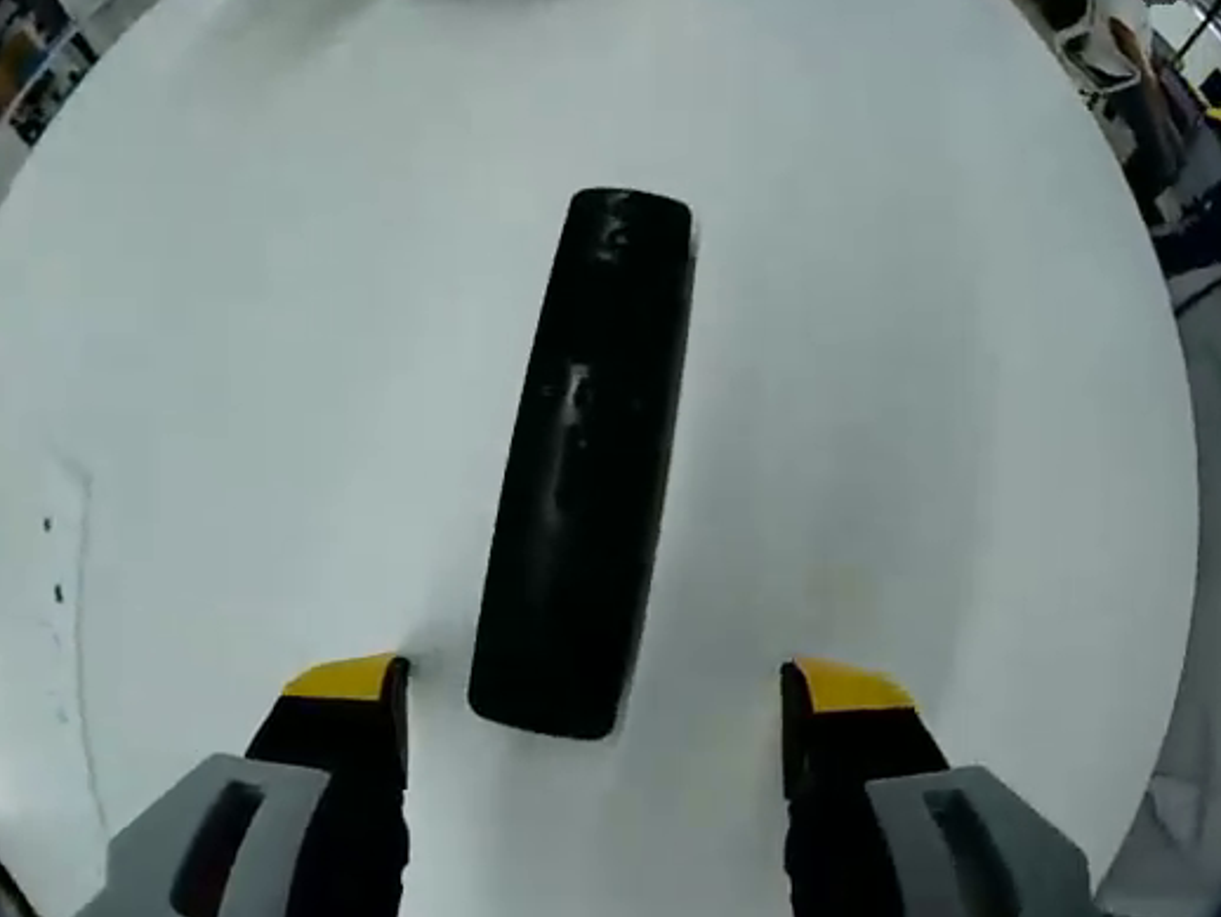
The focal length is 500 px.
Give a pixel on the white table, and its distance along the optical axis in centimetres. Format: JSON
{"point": [248, 331], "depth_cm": 15.1}
